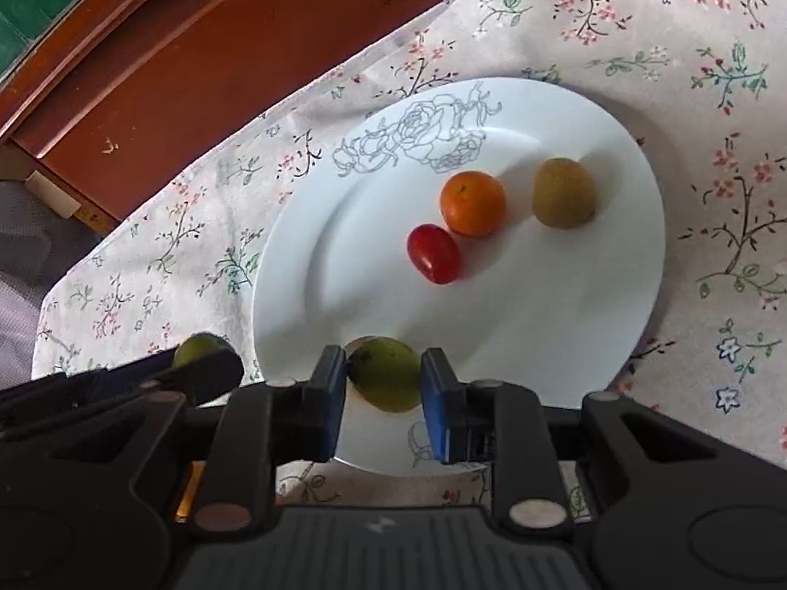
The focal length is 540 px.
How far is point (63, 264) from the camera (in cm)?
57.8
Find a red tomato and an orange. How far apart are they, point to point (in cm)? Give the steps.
Red tomato: pixel (432, 248), depth ≈ 22.9 cm
Orange: pixel (472, 200), depth ≈ 22.5 cm
Difference in the image plane ≈ 2.6 cm
Depth difference = 22.9 - 22.5 = 0.4 cm
Total distance = √(difference in the image plane² + depth difference²) = √(2.6² + 0.4²) = 2.6 cm
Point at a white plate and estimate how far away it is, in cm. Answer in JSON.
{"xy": [548, 310], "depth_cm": 20.5}
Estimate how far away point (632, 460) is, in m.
0.065
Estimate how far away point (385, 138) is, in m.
0.296
